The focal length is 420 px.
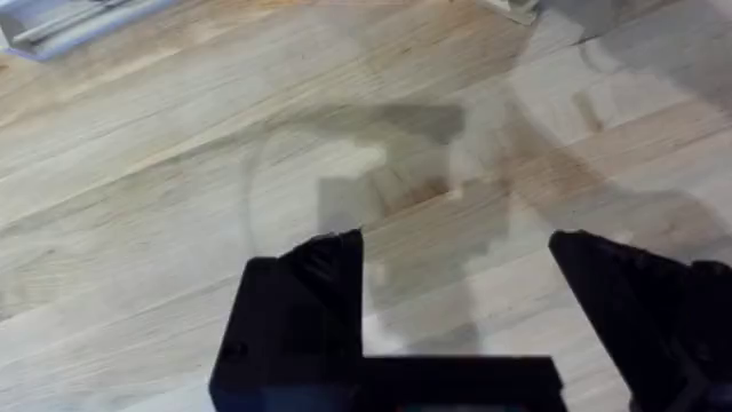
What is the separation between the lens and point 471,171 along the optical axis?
1.392 feet

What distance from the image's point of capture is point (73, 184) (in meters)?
0.432

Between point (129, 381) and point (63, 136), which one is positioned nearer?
point (63, 136)

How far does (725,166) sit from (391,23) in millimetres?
365

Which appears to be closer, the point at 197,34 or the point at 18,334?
the point at 197,34

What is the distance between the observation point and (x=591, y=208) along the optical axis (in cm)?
42.6

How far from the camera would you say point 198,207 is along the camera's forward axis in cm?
43.3

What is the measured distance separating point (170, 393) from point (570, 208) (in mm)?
469

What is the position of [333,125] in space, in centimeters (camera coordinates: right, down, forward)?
(-3.0, -8.6, 42.2)

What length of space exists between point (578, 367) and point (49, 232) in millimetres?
578

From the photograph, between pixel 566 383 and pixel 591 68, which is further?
pixel 566 383

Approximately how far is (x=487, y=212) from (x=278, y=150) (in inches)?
8.81

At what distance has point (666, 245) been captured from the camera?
0.429 metres

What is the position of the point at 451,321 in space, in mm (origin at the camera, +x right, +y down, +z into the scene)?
(94, 118, 442)

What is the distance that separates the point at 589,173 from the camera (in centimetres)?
42.3

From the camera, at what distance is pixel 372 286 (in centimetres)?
43.9

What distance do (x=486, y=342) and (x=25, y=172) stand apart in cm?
51.4

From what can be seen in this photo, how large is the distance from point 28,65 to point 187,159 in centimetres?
18.3

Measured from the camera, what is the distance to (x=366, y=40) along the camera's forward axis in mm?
412

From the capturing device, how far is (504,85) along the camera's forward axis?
41.5 cm

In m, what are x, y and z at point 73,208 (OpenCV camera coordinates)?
(-0.302, -0.001, 0.435)
